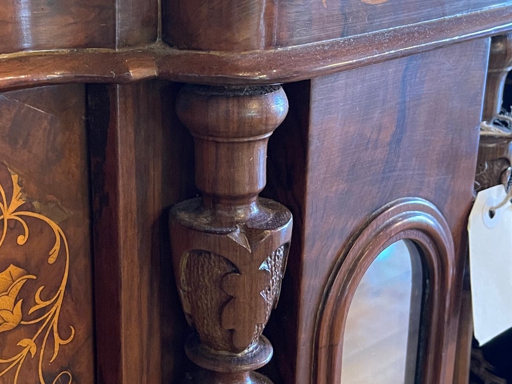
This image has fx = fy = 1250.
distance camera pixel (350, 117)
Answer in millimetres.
about 502 mm
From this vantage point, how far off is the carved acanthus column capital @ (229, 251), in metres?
about 0.476 m
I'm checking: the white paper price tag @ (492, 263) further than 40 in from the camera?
no
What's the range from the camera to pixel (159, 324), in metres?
about 0.505 m
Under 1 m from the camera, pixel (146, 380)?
yes
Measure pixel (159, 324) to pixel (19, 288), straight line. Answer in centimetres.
about 6.8 cm
